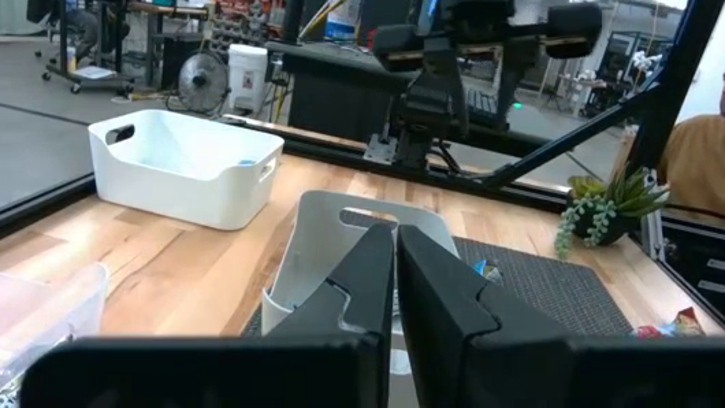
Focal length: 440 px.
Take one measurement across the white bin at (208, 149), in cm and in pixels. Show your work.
True span ≈ 24.9 cm
Edges: (90, 145), (271, 188)
Span in pixels = √((271 - 90)² + (188 - 145)²) = 186 px
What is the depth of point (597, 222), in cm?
76.6
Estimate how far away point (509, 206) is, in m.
0.889
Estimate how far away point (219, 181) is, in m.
0.576
